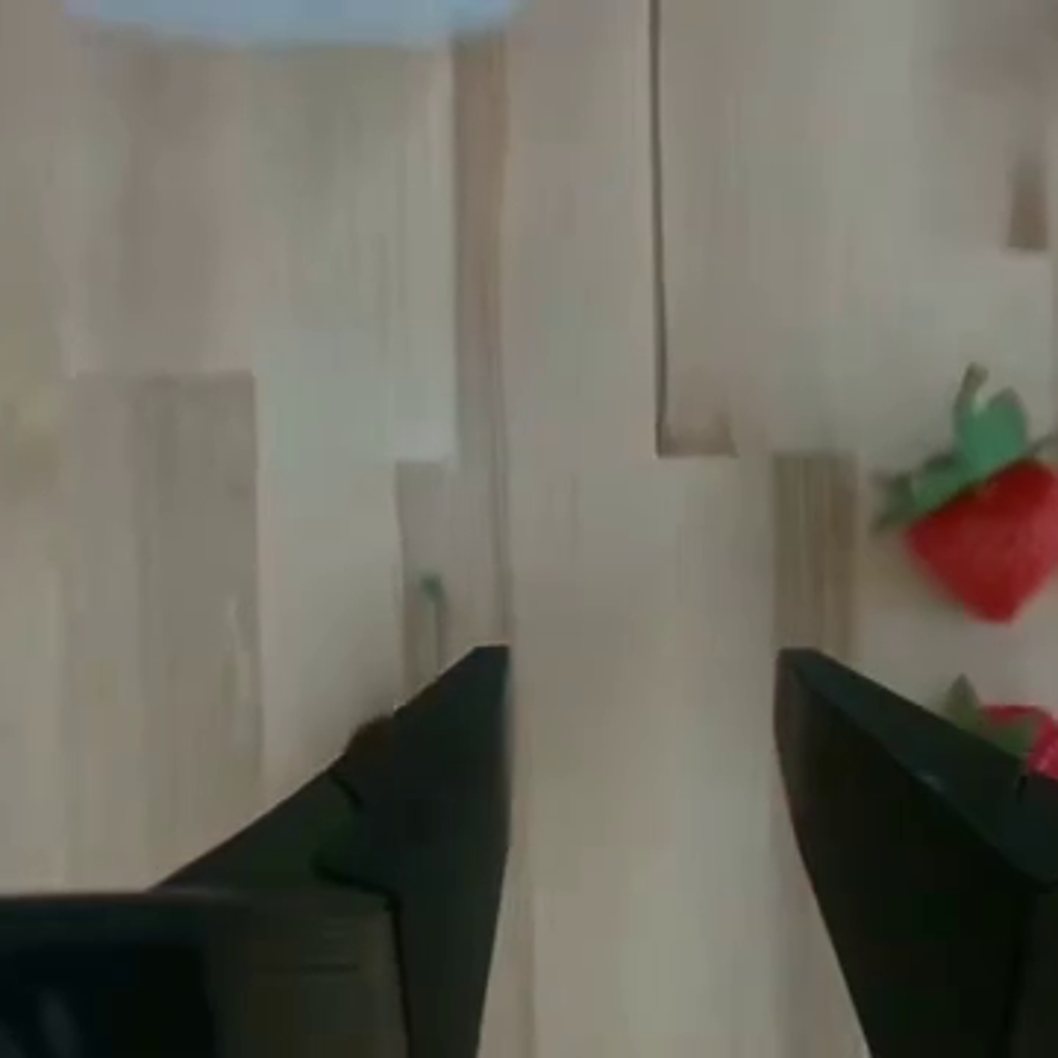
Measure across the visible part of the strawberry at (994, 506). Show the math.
Physical span ≈ 3.1 cm
Opposite edges: (942, 454), (1056, 568)
Span in pixels = √((1056 - 942)² + (568 - 454)²) = 161 px
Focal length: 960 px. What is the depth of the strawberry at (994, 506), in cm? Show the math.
Distance from the camera = focal length · physical span / span in pixels = 960 · 3.1 / 161 = 18.5 cm
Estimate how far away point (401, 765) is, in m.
0.075
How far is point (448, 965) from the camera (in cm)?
7.4
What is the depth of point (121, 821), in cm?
21.3
